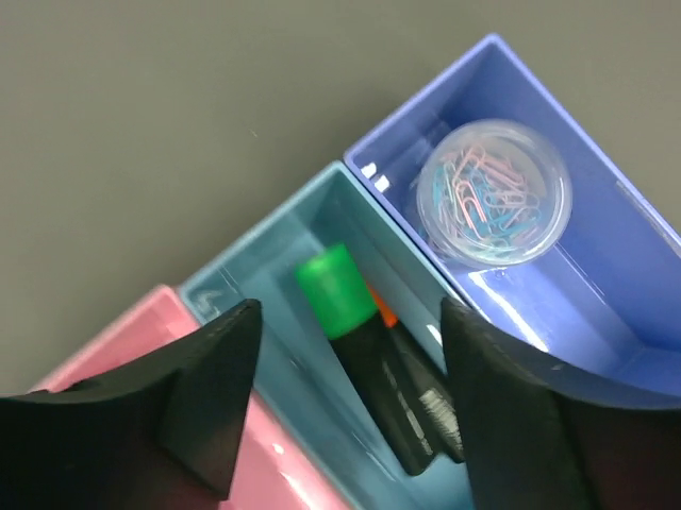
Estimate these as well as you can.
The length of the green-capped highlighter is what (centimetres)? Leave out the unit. 10.5
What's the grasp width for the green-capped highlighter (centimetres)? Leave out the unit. 2.4
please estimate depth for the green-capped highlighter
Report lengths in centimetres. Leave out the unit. 18.3
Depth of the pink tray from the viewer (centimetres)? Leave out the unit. 20.7
